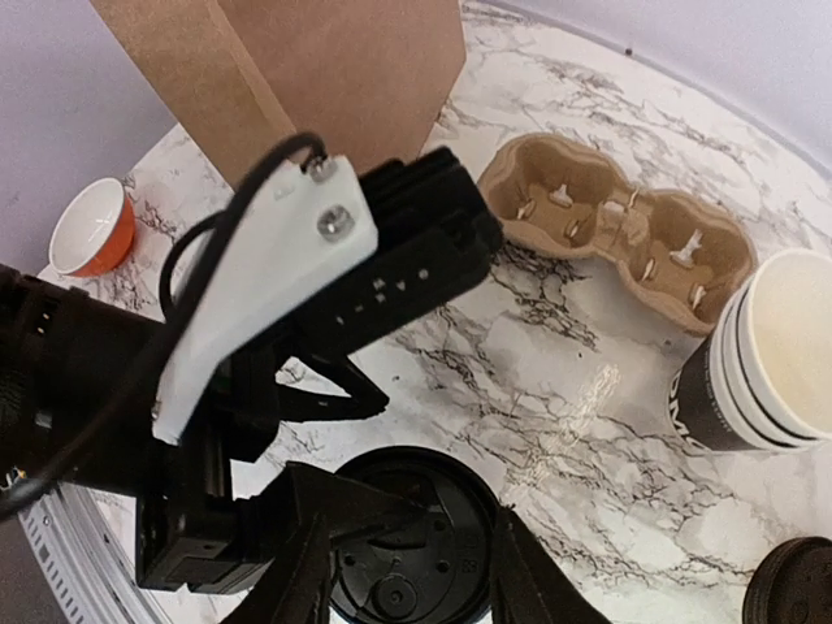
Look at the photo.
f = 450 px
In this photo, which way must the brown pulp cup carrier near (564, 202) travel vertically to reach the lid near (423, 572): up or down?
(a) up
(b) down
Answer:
(b)
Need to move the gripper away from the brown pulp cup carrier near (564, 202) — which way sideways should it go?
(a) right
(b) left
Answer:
(b)
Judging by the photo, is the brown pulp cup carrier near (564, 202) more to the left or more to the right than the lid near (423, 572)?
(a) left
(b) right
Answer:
(b)
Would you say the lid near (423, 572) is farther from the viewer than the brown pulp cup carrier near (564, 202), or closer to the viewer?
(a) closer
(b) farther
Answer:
(a)
